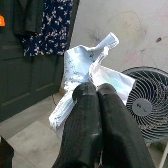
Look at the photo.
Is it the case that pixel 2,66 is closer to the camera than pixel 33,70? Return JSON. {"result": true}
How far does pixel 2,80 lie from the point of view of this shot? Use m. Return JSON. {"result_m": 0.878}
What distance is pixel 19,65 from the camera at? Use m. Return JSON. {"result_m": 0.946}
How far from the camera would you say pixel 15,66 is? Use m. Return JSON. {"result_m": 0.922}
